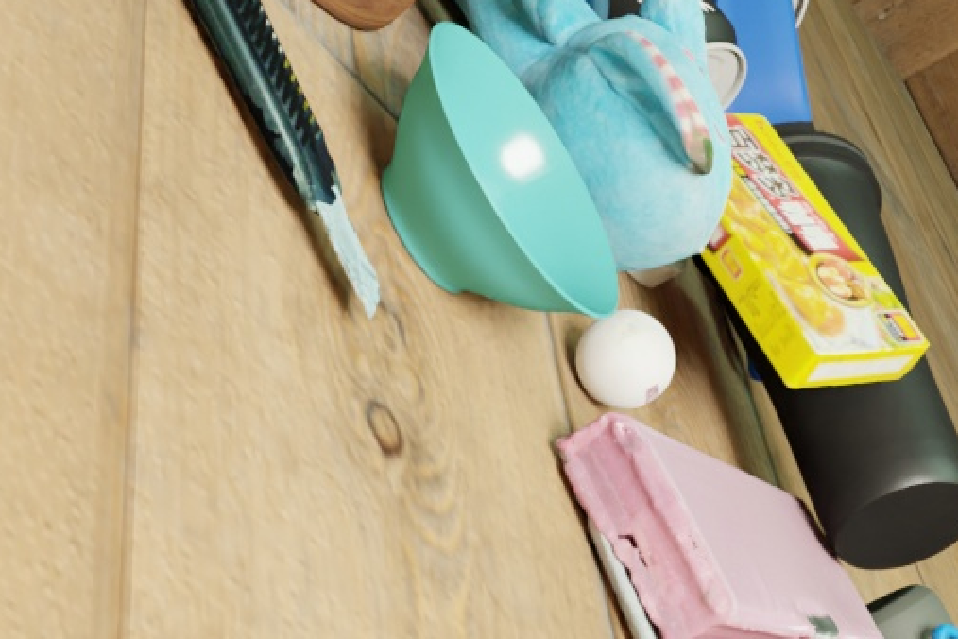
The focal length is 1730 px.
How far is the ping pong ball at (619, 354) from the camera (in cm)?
70.4
